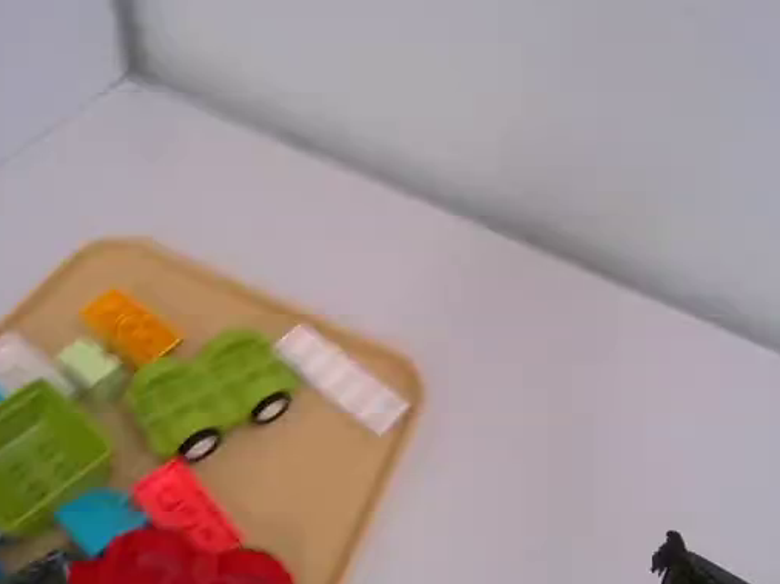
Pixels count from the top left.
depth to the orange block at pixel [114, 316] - 38 cm.
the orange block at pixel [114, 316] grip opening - 3 cm.
